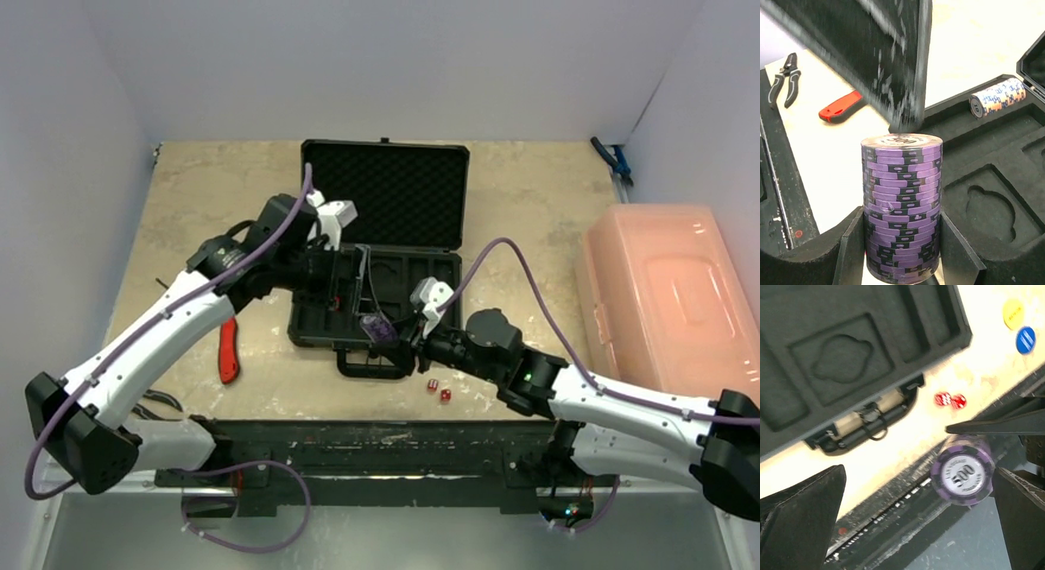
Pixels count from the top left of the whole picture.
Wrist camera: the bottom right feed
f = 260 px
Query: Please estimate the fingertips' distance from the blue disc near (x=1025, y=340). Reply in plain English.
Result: The blue disc near (x=1025, y=340) sits 0.407 m from the gripper's fingertips.
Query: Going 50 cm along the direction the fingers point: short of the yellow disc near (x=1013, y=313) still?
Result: No.
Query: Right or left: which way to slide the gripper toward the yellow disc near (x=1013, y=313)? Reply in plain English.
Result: Relative to the end effector, the yellow disc near (x=1013, y=313) falls on the right.
